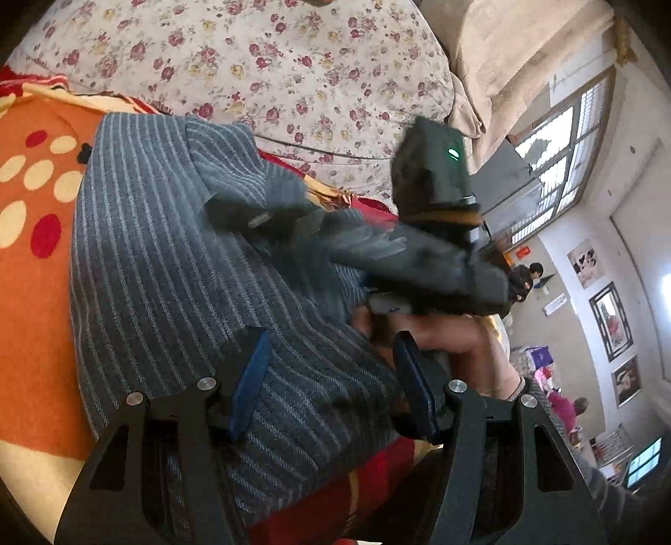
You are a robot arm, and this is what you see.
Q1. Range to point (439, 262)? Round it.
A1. 11 centimeters

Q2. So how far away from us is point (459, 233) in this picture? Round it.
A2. 13 centimeters

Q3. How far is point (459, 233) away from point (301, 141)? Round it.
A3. 39 centimeters

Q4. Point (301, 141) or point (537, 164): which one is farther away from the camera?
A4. point (537, 164)

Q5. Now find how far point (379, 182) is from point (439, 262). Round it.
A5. 56 centimeters

